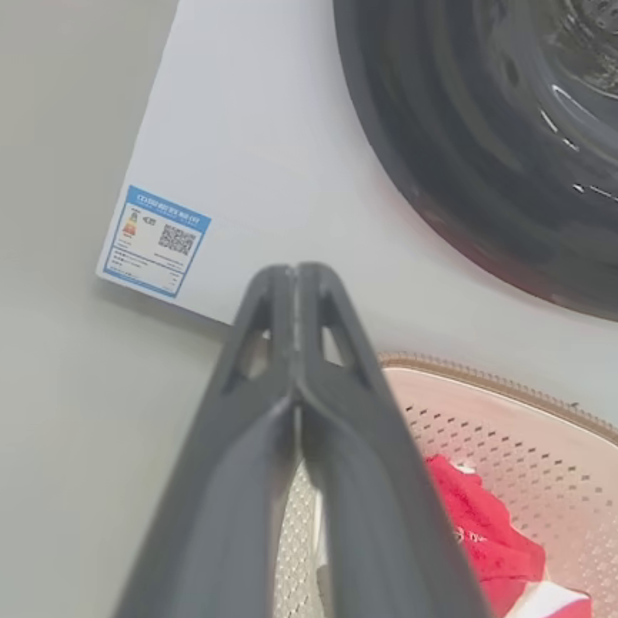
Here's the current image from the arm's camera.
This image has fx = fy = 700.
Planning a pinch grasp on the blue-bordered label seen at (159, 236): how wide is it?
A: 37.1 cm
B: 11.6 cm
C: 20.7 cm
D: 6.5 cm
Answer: D
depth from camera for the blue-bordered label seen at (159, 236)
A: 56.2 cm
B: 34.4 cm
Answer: A
